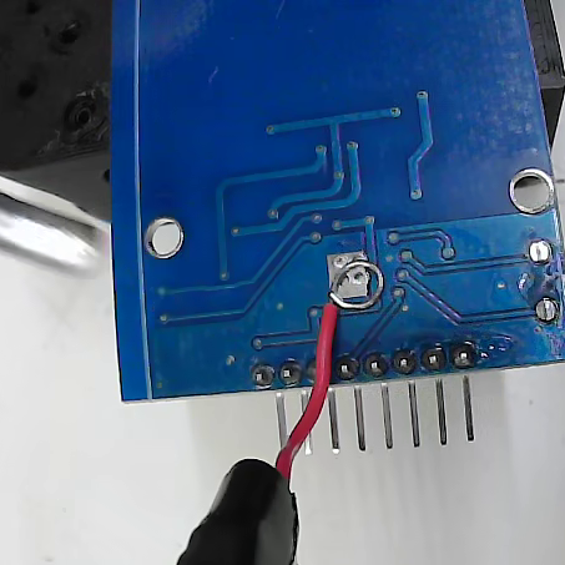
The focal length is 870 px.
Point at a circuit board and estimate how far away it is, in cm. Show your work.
Pixel: (316, 150)
Edges: (114, 201), (550, 166)
Span in pixels = √((550 − 114)² + (201 − 166)²) = 437 px
Real span ≈ 8.5 cm
Distance = focal length × real span / span in pixels = 870 × 8.5 / 437 = 16.9 cm
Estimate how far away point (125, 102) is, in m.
0.167
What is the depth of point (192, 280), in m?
0.162
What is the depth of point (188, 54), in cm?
16.6
